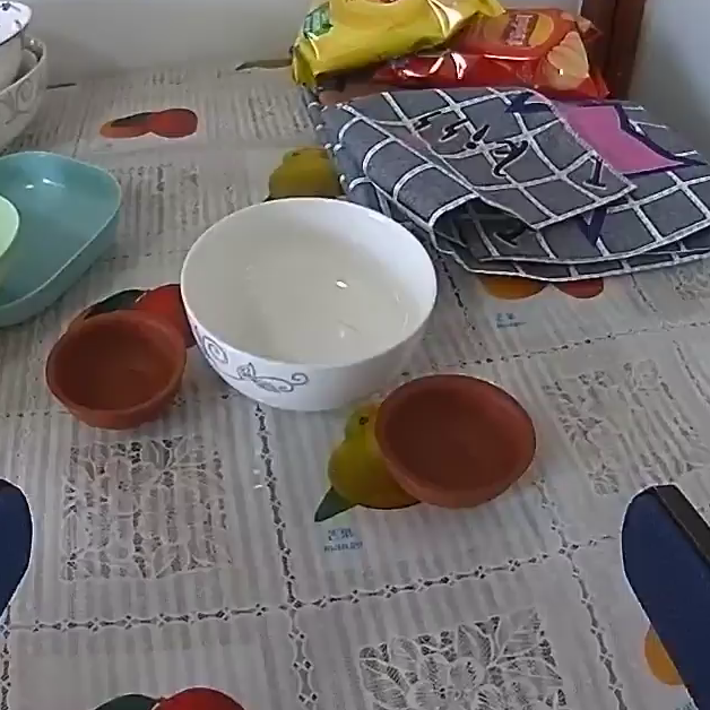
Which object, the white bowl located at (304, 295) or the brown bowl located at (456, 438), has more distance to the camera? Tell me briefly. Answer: That's the white bowl.
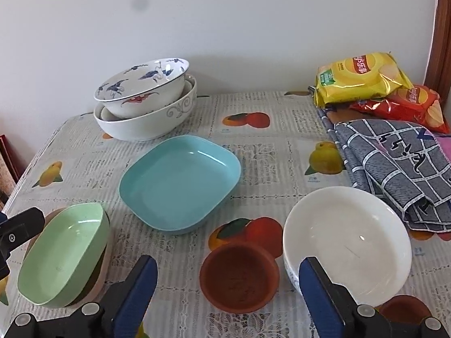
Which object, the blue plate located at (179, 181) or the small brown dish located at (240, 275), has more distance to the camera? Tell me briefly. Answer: That's the blue plate.
